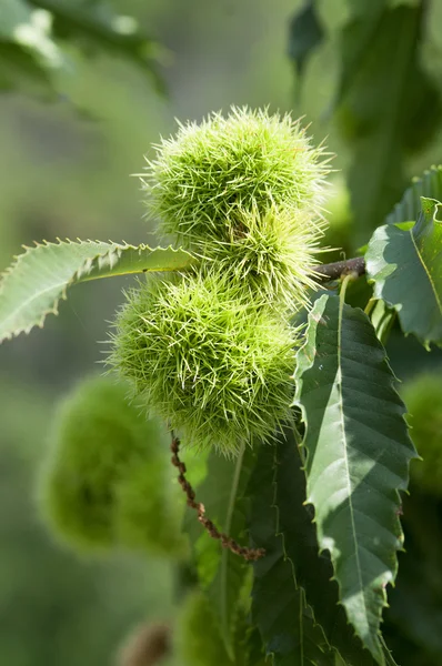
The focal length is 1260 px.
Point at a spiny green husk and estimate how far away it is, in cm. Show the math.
Pixel: (207, 359)
Endpoints: (129, 292), (282, 421)
Apparent size = sqrt((282 - 129)^2 + (421 - 292)^2) = 200 px
True size: about 6.1 cm
Depth = focal length * true size / apparent size = 1260 * 6.1 / 200 = 38.4 cm
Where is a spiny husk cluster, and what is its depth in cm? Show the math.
Pixel: (237, 279)
Endpoints: (197, 445), (253, 112)
Apparent size = sqrt((253 - 197)^2 + (445 - 112)^2) = 338 px
True size: about 10.7 cm
Depth = focal length * true size / apparent size = 1260 * 10.7 / 338 = 39.9 cm
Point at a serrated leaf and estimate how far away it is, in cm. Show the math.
Pixel: (353, 456)
Endpoints: (333, 296), (380, 663)
Apparent size = sqrt((380 - 333)^2 + (663 - 296)^2) = 370 px
True size: about 10.8 cm
Depth = focal length * true size / apparent size = 1260 * 10.8 / 370 = 36.8 cm
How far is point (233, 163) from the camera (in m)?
0.401
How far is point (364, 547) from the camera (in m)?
0.351
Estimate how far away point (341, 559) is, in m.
0.349
